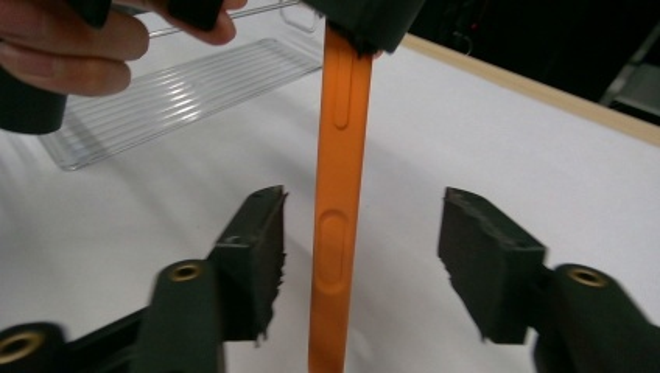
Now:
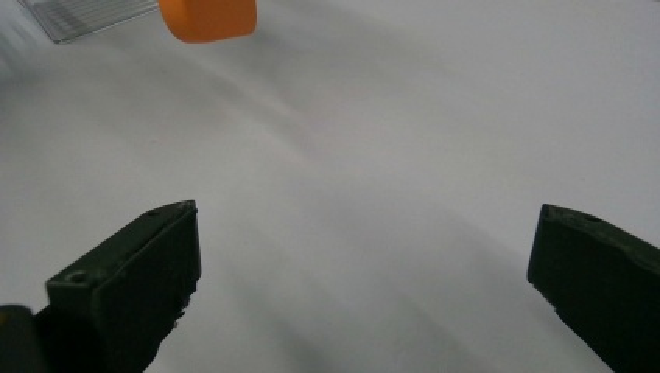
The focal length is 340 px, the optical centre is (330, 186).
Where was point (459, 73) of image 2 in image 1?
hidden
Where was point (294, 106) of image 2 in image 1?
[364, 299]
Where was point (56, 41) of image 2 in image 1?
[64, 166]
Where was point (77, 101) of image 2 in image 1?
[88, 269]
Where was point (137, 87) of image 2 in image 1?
[166, 251]
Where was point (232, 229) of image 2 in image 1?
out of view
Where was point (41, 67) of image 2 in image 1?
[41, 204]
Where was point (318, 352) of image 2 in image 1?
out of view
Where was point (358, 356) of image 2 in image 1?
out of view
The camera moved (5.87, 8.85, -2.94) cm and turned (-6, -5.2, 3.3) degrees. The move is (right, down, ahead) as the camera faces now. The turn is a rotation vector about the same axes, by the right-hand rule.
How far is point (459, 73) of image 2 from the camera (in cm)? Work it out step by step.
Match in image 1: hidden, so can't triangulate
Estimated depth ≈ 22.2 cm
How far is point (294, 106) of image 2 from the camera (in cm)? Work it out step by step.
Match in image 1: (364, 299)
Lens distortion: small
With the camera's turn undone = (364, 299) rotated by (6, 5.2, -3.3) degrees = (400, 259)
Parallax in y = 259 - 106 = 153 px
Pixels from centre = 259 - 186 = 73 px
Depth = (focal length × move down - pixels from centre × move ahead) / parallax = (340 × 8.85 - 73 × (-2.94)) / 153 = (3009 - (-214.62)) / 153 = 3223.62 / 153 = 21.1 cm
